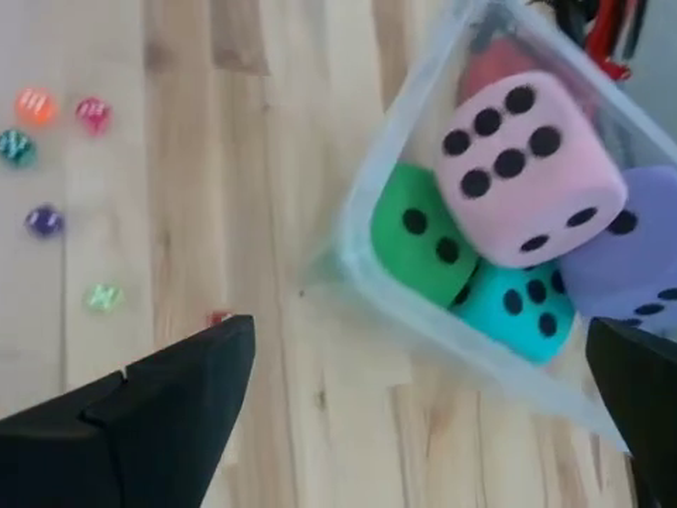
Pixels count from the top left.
- Is the point at [267, 105] nearer to the point the photo was taken from than the point at [168, 460]?
= No
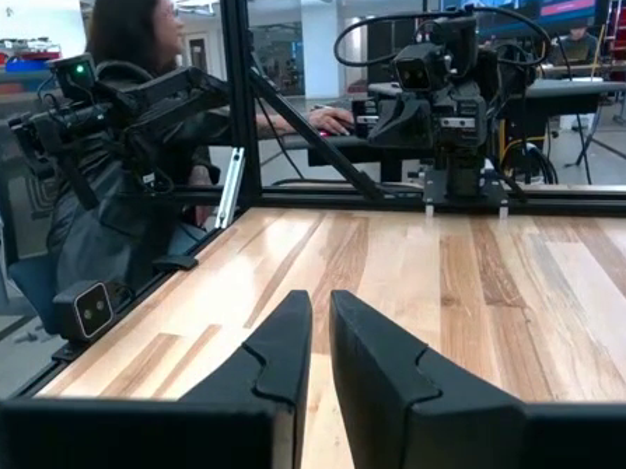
- Is the point at [140, 324] nearer to the point the photo was taken from than the point at [24, 2]?
= Yes
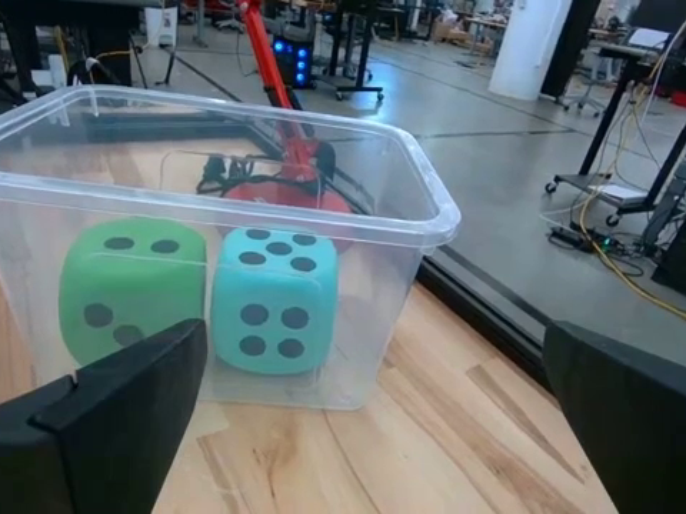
- Is the point at [90, 162] nearer to the point the photo was taken from than the point at [675, 77]?
= Yes
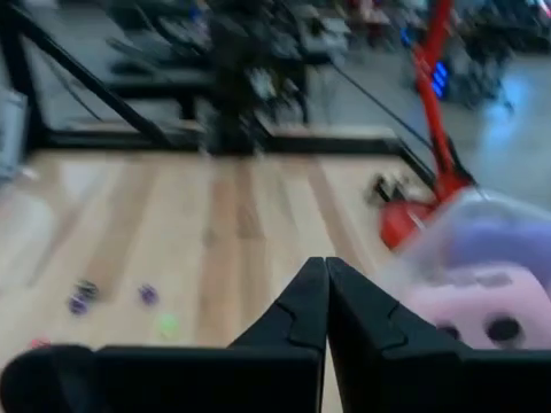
- Is the point at [386, 117] nearer to the point the photo was taken from than the point at [161, 223]?
= No
